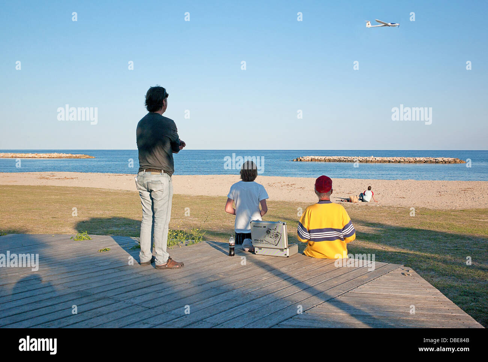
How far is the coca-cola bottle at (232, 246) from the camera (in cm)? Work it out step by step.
Endpoints: (231, 234), (231, 256)
Physical size ≈ 31.6 cm
Size in pixels = 256 − 234 = 22 px
Focal length ≈ 380 px
Distance = focal length × physical size / size in pixels = 380 × 31.6 / 22 = 545.8 cm
